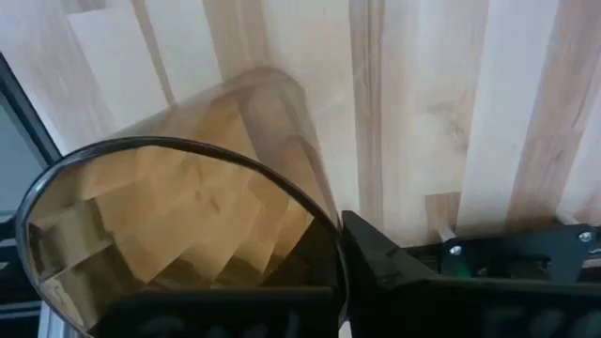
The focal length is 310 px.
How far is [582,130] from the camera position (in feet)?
0.759

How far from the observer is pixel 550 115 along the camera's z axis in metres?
0.225

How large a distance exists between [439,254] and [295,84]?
0.201 metres

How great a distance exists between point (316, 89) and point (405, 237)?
0.159m

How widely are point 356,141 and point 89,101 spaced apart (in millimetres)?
196

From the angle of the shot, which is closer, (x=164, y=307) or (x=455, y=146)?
(x=164, y=307)

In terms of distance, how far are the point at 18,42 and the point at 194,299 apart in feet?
0.840

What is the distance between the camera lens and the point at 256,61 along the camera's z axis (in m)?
0.205

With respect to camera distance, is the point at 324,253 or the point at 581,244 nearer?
the point at 324,253

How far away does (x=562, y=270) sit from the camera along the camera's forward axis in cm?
27.0

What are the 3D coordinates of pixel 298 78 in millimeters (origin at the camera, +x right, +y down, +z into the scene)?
(-2, -64, 210)

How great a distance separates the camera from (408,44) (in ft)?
0.658

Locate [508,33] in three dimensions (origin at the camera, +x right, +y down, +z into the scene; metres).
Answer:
(0.136, -0.090, 0.197)

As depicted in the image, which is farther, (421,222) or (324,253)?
(421,222)

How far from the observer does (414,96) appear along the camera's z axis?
0.712 feet

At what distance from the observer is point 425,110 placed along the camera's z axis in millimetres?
222

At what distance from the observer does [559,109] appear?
0.223 metres
